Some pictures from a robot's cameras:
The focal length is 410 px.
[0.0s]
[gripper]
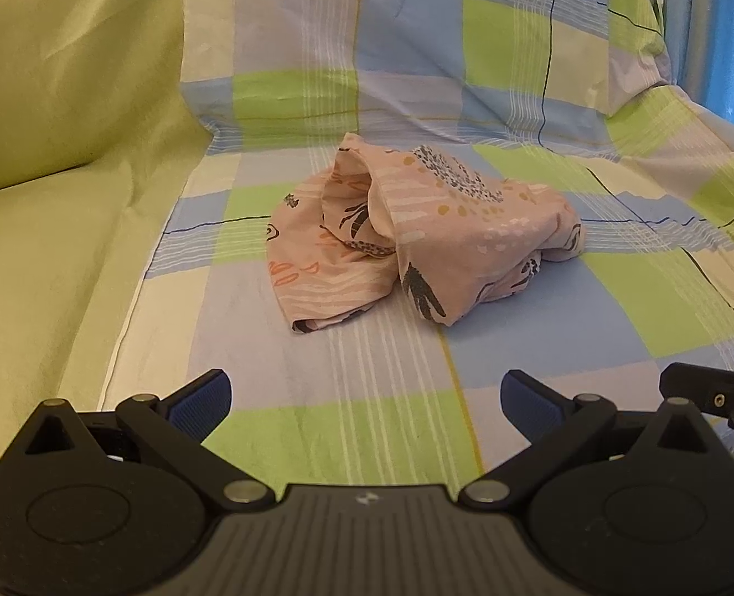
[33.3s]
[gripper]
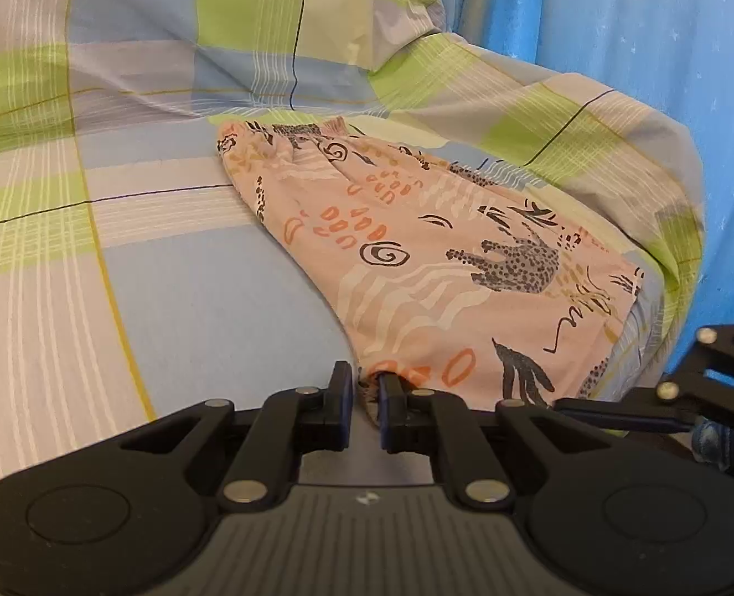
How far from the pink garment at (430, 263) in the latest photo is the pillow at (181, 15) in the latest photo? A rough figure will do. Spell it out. Four hundred thirty-six millimetres.
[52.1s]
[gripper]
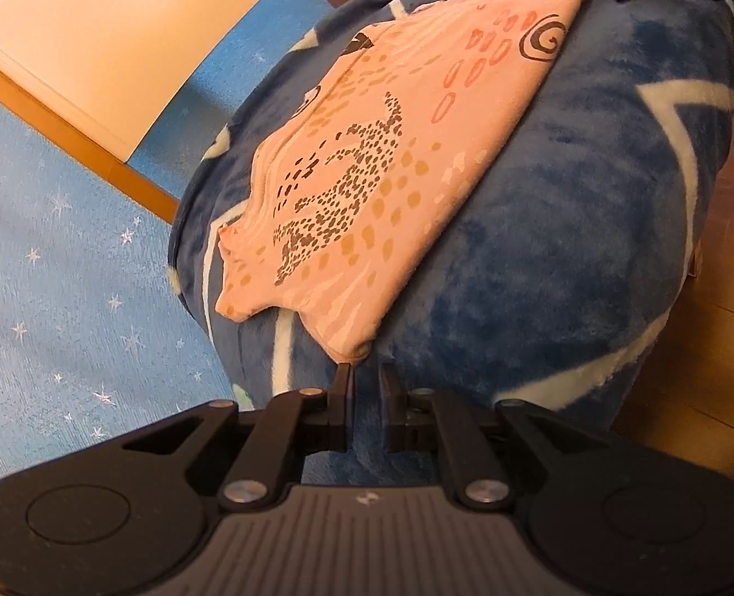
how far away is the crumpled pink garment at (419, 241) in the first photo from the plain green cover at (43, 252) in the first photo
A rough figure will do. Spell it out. Four hundred fifty-four millimetres.
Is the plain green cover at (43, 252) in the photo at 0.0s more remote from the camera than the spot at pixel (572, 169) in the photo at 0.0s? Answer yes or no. No.
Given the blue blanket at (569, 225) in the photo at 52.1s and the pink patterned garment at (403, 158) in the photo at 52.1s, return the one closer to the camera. The blue blanket.
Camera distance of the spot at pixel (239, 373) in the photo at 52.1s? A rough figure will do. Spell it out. Two hundred forty-six millimetres.
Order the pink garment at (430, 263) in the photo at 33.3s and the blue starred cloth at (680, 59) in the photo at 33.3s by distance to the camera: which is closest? The pink garment.
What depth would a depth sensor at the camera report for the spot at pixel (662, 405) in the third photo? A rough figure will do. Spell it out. Four hundred sixty-four millimetres.
